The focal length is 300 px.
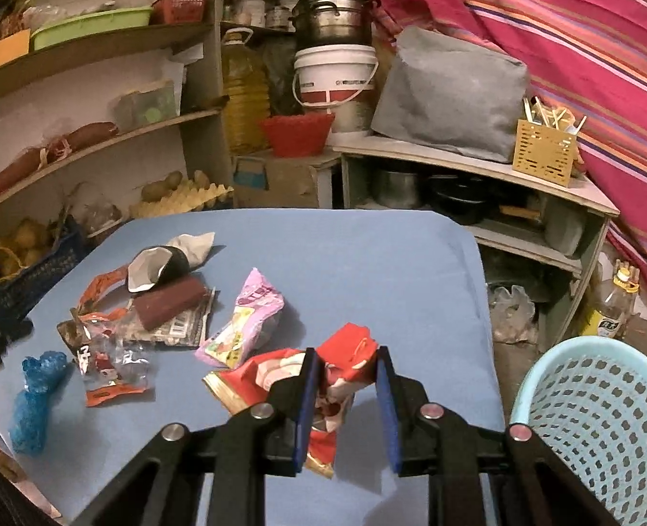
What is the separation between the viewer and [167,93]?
65.4cm

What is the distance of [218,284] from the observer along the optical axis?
14.29 inches

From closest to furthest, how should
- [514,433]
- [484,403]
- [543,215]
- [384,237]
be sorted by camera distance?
[514,433], [484,403], [384,237], [543,215]

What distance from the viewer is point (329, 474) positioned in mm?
123

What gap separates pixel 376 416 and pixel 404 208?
2.478ft

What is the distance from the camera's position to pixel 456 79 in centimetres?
58.9

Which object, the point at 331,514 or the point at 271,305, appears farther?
the point at 271,305

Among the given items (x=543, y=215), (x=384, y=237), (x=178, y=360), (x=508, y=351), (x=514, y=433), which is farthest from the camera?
(x=508, y=351)

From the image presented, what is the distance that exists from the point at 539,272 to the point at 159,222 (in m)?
1.141

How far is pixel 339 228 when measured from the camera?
0.457m

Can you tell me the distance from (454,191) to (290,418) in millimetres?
799

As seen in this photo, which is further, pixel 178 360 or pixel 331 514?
pixel 178 360

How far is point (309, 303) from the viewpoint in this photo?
1.043ft

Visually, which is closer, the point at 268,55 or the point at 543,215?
the point at 543,215

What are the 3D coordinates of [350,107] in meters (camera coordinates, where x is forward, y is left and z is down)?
(0.895, -0.084, -0.525)

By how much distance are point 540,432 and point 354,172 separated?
0.778 meters

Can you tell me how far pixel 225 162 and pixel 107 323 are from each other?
739mm

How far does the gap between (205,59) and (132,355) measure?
34.09 inches

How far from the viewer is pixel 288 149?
0.820 m

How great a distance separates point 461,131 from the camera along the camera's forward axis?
65.4cm

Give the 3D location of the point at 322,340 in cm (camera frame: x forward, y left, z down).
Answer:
(27.0, 0.1, 7.2)

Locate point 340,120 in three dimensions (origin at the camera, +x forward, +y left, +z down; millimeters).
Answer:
(922, -52, -486)

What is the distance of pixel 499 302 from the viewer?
0.777m
